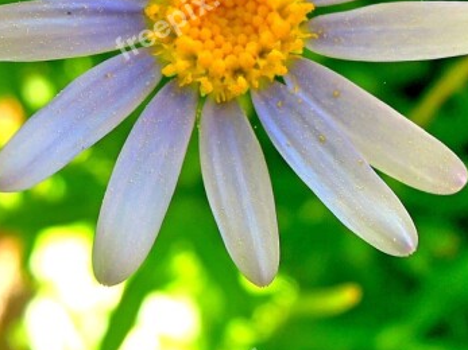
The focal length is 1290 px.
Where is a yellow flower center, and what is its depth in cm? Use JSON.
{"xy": [227, 18], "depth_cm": 7.9}
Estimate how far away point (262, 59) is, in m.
0.079
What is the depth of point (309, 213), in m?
0.101
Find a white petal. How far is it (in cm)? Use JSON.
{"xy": [418, 28], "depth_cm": 7.4}
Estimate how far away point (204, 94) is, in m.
0.079
